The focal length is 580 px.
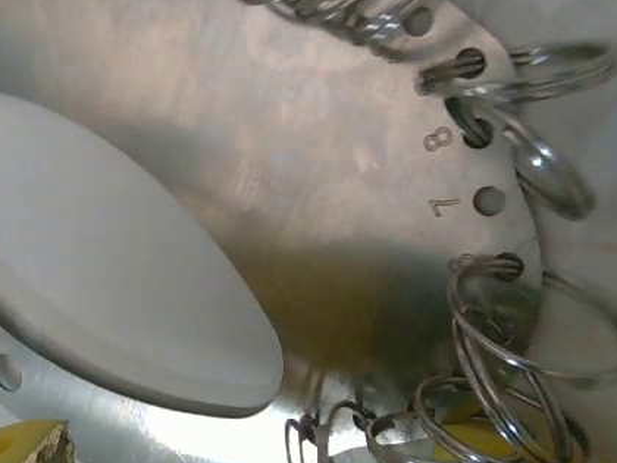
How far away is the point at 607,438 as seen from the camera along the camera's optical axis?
0.290 feet

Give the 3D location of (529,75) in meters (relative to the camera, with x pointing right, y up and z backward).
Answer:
(0.031, 0.022, -0.085)

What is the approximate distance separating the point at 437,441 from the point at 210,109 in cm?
6.7

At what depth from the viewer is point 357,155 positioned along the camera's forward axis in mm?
95

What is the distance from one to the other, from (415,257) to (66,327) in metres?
0.08

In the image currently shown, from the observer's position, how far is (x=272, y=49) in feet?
0.32

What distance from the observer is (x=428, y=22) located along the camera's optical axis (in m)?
0.09

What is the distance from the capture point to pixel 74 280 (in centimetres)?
12.1

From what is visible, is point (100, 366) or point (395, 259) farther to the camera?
point (100, 366)

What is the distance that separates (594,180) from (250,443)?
7.5 centimetres

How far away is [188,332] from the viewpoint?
0.11 metres

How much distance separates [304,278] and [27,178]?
2.66 inches

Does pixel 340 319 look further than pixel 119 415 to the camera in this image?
No

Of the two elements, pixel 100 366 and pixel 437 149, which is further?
pixel 100 366

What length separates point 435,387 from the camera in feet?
0.31

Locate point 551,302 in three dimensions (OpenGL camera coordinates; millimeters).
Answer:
(35, -10, -88)

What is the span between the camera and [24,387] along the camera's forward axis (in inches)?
5.21
